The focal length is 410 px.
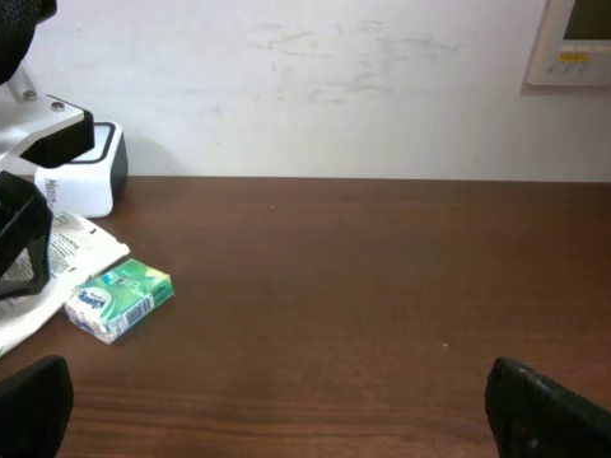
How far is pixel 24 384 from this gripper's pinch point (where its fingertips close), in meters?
0.051

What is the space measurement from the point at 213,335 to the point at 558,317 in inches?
11.90

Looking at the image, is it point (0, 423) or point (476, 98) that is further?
point (476, 98)

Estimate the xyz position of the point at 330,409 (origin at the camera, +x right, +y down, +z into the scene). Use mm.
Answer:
(16, 122, 282)

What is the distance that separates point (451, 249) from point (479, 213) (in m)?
0.114

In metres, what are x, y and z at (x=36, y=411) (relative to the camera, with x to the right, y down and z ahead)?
(-0.054, 0.037, 0.079)

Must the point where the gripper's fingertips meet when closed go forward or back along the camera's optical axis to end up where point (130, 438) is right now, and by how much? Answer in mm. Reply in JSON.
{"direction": "forward", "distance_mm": 158}

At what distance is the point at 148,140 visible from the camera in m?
0.592

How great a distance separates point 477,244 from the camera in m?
0.485

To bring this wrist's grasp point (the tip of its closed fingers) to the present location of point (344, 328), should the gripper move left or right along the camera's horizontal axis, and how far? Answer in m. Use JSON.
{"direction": "right", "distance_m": 0.039}

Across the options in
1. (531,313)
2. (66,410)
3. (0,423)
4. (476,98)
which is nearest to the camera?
(0,423)

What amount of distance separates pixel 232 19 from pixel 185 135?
0.560 feet

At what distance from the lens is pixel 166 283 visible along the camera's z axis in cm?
35.4

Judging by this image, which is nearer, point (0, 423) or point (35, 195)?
point (0, 423)

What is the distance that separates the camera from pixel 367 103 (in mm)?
585

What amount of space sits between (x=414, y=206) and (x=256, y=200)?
0.212 meters

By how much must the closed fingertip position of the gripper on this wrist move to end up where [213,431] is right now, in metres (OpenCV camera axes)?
(-0.052, 0.096, 0.166)

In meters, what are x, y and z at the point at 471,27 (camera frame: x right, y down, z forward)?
(0.212, -0.259, 0.542)

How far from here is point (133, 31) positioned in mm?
518

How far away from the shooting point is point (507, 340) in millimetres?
352

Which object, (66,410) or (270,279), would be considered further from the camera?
(270,279)

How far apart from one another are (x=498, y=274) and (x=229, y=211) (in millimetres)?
314

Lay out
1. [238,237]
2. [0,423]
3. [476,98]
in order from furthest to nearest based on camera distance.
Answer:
[476,98]
[238,237]
[0,423]

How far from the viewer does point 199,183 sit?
59.8 centimetres

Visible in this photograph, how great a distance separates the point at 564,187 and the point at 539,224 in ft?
0.508

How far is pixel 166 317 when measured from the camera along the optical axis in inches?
13.81

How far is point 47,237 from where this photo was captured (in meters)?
0.245
